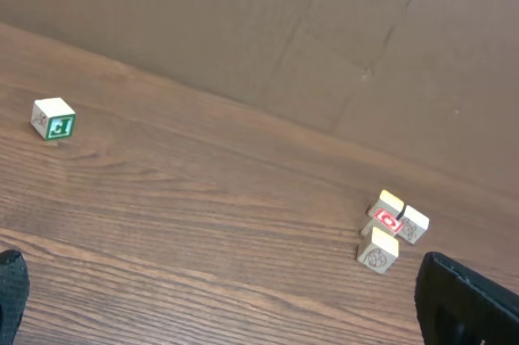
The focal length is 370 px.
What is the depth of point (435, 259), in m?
0.084
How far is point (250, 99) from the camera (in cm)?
63.9
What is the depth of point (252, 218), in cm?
38.8
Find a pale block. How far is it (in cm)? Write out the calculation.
Position in the image: (379, 246)
Edge pixels: (368, 267), (389, 235)
Apparent size = √((389 − 368)² + (267 − 235)²) = 38 px
True size ≈ 4.1 cm
Depth = focal length × true size ÷ apparent size = 370 × 4.1 ÷ 38 = 39.9 cm
